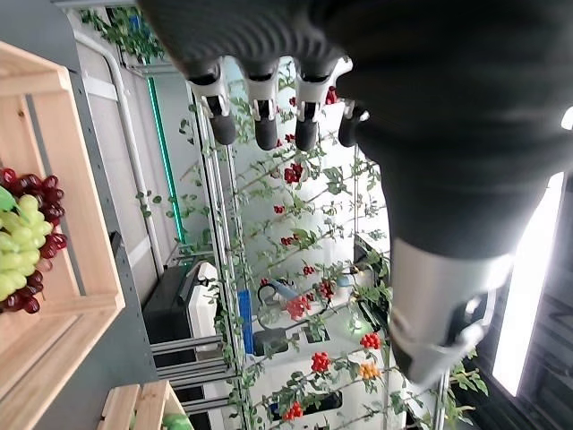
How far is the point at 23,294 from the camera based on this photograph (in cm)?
36.1

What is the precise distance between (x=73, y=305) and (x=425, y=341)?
515 millimetres

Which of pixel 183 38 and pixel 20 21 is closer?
pixel 183 38

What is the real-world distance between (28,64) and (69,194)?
159 mm

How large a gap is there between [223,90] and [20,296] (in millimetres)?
416

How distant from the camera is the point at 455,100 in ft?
0.161

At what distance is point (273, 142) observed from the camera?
7.87 inches

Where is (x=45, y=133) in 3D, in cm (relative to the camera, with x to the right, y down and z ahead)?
(-32.3, -12.8, 36.8)

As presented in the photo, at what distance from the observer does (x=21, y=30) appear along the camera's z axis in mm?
422

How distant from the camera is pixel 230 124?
16.4cm

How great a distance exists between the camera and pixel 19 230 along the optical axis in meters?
0.335

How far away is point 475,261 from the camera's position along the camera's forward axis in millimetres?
61

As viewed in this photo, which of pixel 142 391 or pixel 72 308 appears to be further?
pixel 142 391

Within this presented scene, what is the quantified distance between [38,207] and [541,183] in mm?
482

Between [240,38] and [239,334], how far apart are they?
100.3 cm

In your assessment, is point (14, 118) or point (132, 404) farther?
point (132, 404)

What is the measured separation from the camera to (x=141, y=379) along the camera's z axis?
745mm

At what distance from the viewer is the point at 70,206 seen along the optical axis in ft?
1.298

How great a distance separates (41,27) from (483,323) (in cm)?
72.6

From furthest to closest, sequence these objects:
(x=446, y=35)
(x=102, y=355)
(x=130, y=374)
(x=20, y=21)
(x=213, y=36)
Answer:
1. (x=130, y=374)
2. (x=102, y=355)
3. (x=20, y=21)
4. (x=213, y=36)
5. (x=446, y=35)

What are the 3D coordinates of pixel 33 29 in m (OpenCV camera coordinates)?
(-0.421, -0.328, 0.449)

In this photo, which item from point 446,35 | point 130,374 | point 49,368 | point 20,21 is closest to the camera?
point 446,35

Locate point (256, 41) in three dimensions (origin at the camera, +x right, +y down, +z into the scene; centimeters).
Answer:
(-1.0, -5.0, 7.5)
